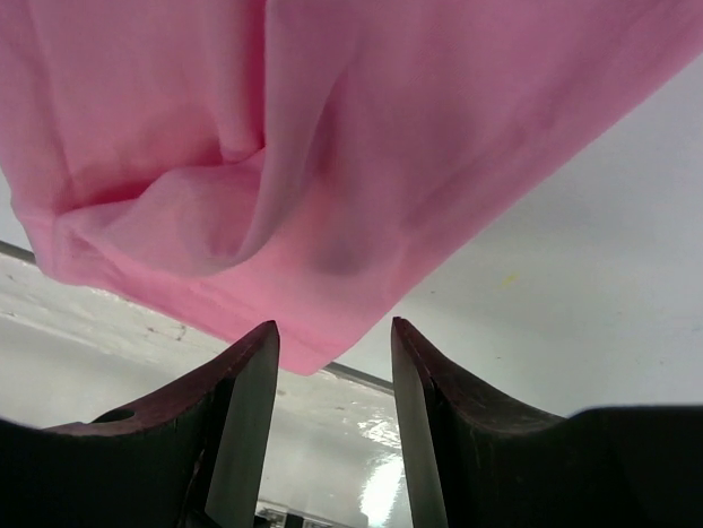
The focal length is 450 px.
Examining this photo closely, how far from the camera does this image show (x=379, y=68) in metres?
0.12

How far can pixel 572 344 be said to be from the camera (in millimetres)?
214

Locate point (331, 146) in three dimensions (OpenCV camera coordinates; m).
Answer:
(-0.006, -0.037, 0.141)

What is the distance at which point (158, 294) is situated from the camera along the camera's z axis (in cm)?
20.8

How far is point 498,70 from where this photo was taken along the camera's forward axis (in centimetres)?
11.9

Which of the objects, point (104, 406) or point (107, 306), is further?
point (104, 406)

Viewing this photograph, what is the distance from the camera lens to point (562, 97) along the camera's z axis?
0.12 metres

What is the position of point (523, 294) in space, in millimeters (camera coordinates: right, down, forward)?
(74, 13, 191)

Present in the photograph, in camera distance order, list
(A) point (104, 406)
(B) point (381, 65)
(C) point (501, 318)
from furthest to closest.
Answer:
(A) point (104, 406)
(C) point (501, 318)
(B) point (381, 65)

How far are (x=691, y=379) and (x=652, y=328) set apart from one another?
5.6cm

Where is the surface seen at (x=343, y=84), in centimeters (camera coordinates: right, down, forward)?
(-0.2, -4.9, 12.3)

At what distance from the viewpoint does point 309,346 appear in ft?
0.76

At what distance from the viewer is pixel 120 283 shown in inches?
7.85

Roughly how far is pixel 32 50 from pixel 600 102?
0.16 meters

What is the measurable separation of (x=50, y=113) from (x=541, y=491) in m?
0.17

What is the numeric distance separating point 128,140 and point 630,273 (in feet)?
0.63

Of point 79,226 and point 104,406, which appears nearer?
point 79,226

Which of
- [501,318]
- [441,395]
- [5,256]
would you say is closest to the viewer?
[441,395]

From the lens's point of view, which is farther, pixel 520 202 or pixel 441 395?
pixel 520 202

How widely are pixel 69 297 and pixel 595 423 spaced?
0.29m

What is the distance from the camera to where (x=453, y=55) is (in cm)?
11.6

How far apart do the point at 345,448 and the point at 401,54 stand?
13.80 inches

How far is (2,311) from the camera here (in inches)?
11.14
